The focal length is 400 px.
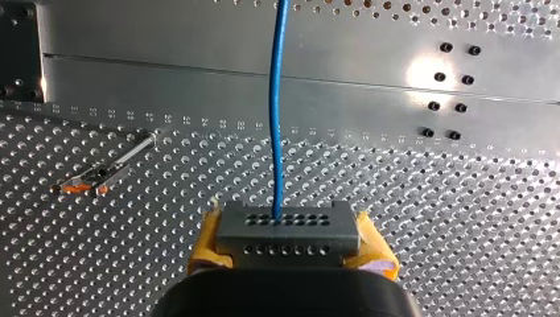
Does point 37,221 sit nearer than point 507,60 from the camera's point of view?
No

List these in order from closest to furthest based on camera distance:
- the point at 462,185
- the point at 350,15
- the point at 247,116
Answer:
the point at 350,15 → the point at 247,116 → the point at 462,185

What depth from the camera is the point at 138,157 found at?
448 mm

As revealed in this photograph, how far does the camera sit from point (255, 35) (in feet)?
1.34

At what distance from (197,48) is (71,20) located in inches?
5.02

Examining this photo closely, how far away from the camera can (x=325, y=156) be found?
0.45 metres

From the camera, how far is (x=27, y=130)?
43.6 cm

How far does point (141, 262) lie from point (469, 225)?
39.8 cm

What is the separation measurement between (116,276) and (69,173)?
141 mm

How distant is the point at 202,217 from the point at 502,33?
381 millimetres

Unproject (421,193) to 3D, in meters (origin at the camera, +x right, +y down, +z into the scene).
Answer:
(0.163, 0.028, 0.464)

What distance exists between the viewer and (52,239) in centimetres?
47.7

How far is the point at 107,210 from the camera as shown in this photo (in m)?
0.47

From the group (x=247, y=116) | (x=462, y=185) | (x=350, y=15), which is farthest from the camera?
(x=462, y=185)

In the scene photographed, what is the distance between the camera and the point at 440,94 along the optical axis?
429 mm

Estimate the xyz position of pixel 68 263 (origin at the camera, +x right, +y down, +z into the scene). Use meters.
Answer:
(-0.260, 0.114, 0.487)

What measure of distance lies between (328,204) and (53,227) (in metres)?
0.33

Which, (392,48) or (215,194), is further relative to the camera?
(215,194)

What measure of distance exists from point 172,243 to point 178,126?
0.476 feet

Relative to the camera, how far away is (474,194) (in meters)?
0.47

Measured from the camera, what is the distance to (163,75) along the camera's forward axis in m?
0.42

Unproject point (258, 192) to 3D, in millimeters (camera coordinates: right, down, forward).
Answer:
(-27, 26, 462)
